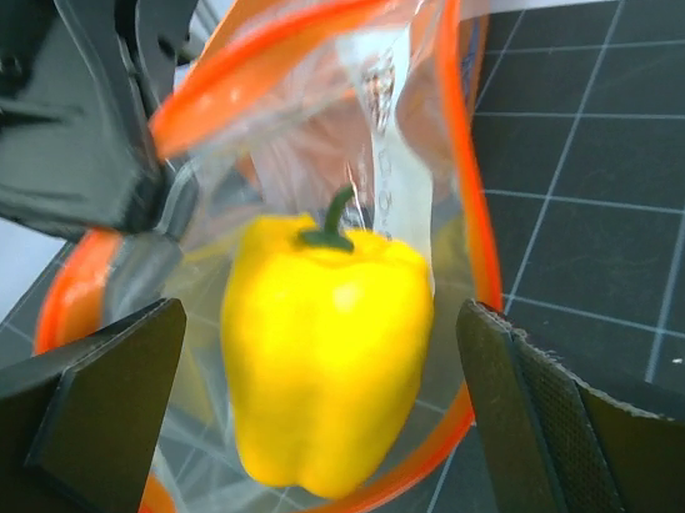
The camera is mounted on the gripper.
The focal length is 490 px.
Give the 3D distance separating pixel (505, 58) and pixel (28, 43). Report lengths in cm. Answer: 55.6 centimeters.
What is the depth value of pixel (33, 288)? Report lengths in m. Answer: 0.684 meters.
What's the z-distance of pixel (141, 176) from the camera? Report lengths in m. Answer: 0.092 meters.
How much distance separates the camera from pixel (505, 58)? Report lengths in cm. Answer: 58.0 centimeters.
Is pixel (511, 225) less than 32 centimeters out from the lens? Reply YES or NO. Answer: NO.
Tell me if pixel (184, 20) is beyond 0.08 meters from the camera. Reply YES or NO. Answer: YES.
